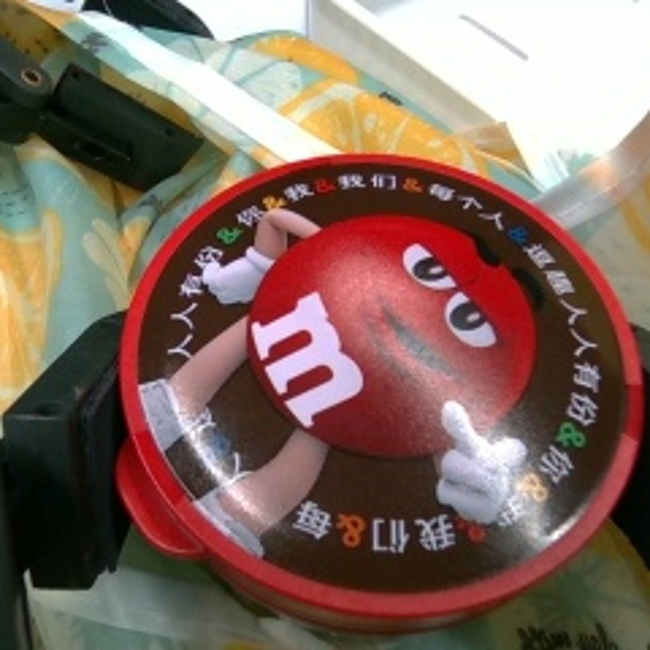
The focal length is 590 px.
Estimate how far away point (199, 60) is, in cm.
12.7
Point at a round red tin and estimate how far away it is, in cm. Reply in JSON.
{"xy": [380, 394], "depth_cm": 6.2}
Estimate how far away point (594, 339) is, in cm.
6.5
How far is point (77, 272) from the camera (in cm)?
11.9
